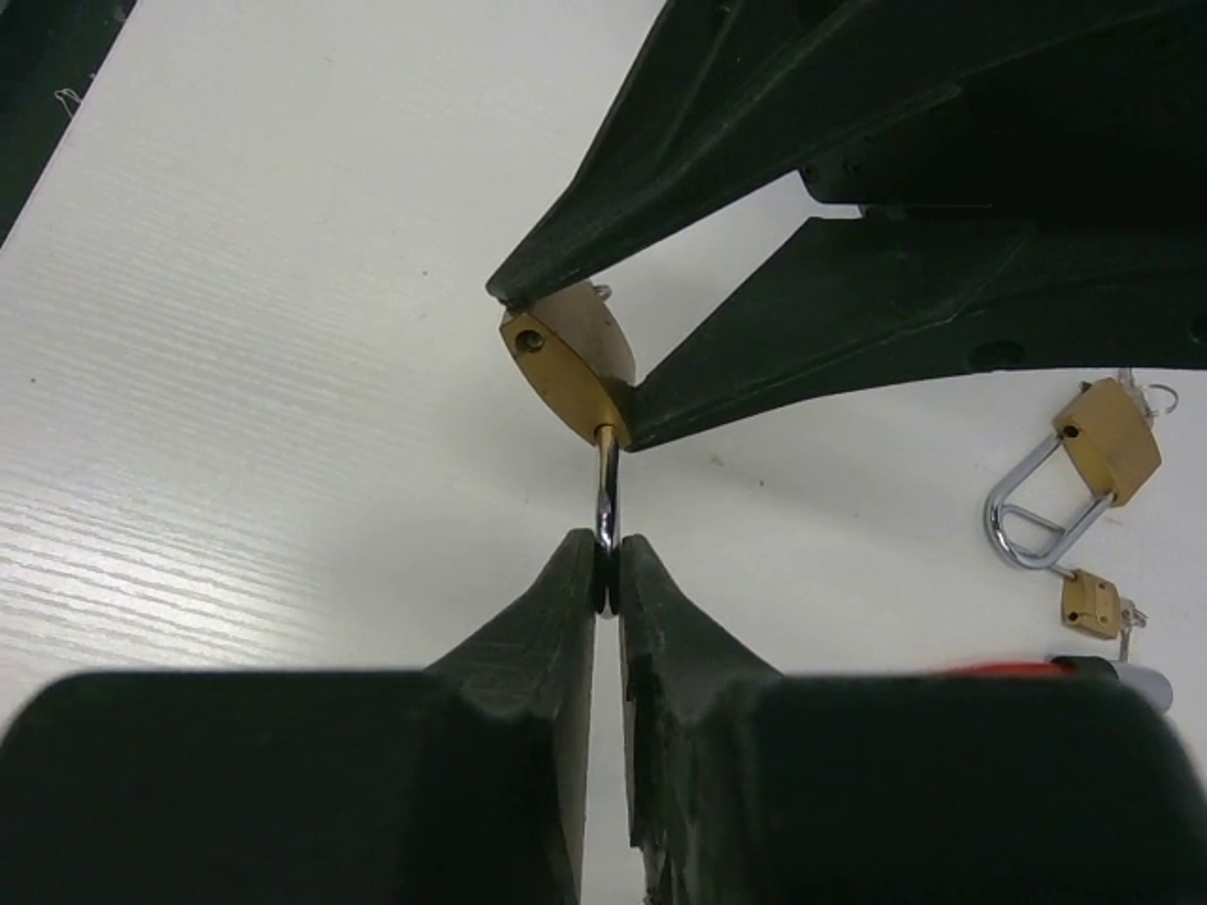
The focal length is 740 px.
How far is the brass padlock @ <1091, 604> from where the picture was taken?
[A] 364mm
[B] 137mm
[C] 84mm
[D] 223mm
[A]

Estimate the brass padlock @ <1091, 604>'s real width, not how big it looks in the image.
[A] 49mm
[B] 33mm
[B]

